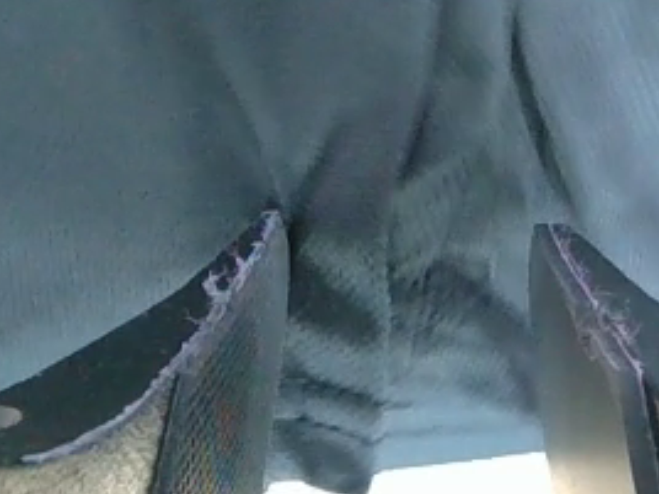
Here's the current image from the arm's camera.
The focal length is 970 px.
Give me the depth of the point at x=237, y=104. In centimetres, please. 14.7 centimetres
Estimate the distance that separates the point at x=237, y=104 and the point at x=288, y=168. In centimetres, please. 1.3 centimetres
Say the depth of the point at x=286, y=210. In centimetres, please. 15.6 centimetres
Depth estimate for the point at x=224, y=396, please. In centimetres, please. 10.3 centimetres
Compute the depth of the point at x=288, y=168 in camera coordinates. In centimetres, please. 15.3 centimetres
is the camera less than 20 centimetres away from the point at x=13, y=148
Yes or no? yes
